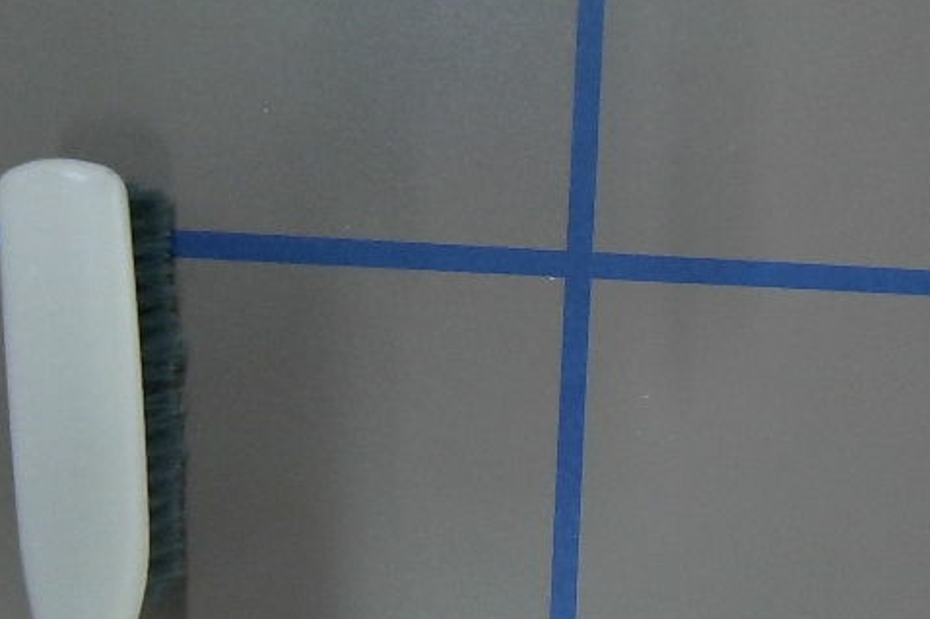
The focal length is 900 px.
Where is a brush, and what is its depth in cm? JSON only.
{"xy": [92, 332], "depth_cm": 27.8}
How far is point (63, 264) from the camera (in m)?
0.28
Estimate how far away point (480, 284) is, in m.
0.33
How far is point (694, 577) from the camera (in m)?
0.35
